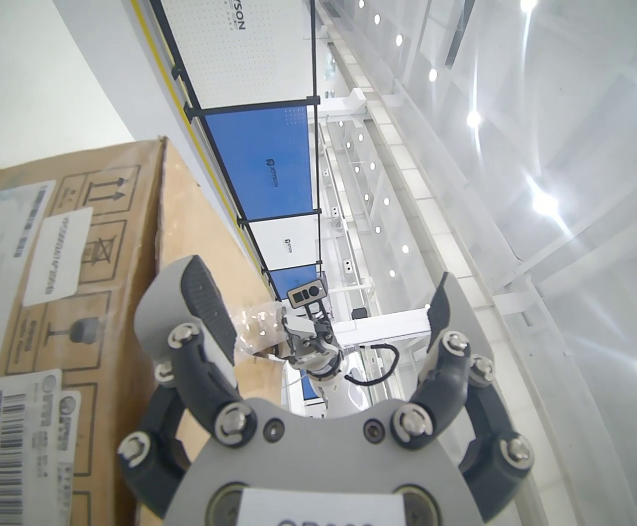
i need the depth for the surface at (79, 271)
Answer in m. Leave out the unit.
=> 0.10
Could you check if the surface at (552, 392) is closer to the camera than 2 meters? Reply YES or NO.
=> NO
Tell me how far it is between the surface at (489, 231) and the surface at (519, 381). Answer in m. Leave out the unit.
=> 2.76
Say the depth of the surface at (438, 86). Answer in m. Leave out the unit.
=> 4.82
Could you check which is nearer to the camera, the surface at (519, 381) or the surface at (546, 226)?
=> surface at (546, 226)
